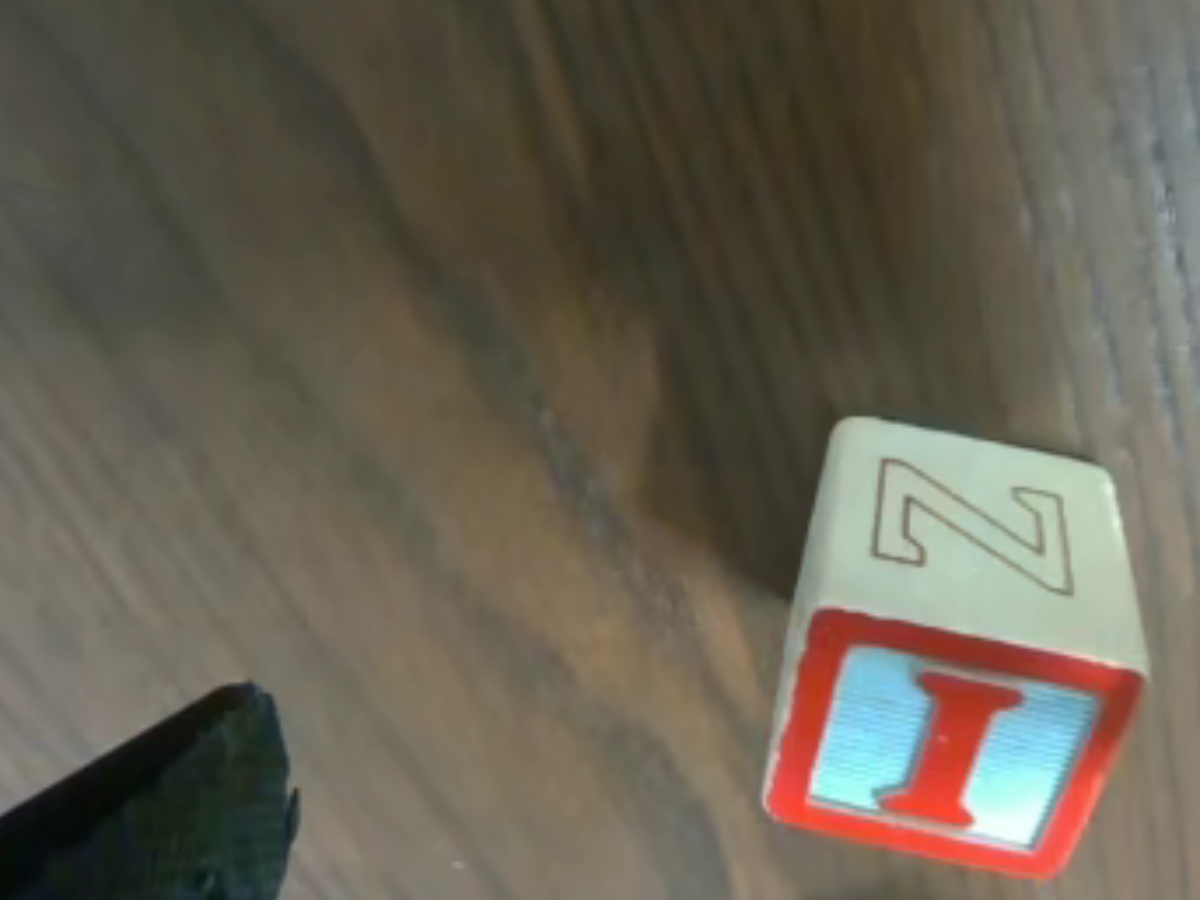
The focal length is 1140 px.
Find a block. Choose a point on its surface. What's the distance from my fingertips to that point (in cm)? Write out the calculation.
Where the fingertips would meet: at (742, 773), depth ~ 9.5 cm
Block: at (960, 674), depth ~ 9.8 cm
Ahead = object depth - fingertip depth = 9.8 - 9.5 = 0.3 cm
Right of the fingertips ~ 1.9 cm
Down from the fingertips ~ -0.7 cm
Straight-line distance = sqrt(ahead**2 + right**2 + down**2) = sqrt(0.3**2 + 1.9**2 + (-0.7)**2) = 2.0 cm
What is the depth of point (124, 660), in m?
0.161
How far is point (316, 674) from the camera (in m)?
0.156
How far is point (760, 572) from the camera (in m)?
0.135
